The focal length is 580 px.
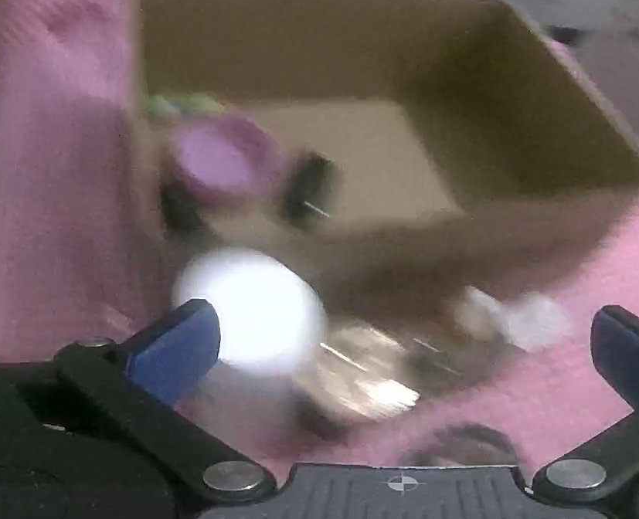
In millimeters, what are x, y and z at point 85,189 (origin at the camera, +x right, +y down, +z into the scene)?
(-162, -43, 375)

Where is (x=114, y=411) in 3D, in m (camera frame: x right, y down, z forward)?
(-0.032, 0.024, 0.084)

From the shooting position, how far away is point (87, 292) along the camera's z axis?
1.092 feet

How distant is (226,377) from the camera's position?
0.721 ft

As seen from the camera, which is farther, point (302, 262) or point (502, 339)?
point (502, 339)

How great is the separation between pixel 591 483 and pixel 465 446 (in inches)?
10.63

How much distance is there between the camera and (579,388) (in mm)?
353

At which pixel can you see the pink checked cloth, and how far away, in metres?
(41, 142), 0.387 metres

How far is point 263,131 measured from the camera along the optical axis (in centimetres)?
39.6

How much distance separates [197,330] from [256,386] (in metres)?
0.094

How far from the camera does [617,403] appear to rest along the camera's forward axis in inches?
13.79

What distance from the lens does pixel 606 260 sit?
42.9 centimetres

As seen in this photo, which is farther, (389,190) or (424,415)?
(389,190)

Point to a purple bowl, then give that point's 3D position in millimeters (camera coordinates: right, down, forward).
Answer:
(222, 157), at (-69, -69, 399)

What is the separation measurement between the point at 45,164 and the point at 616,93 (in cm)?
80.3

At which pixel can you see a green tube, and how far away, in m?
[178,105], 0.406 m

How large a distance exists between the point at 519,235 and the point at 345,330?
106 mm

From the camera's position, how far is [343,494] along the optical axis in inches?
2.64

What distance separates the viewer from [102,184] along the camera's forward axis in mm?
380

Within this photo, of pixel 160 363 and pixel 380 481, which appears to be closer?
pixel 380 481

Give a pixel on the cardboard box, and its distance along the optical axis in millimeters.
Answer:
(558, 96), 380 millimeters
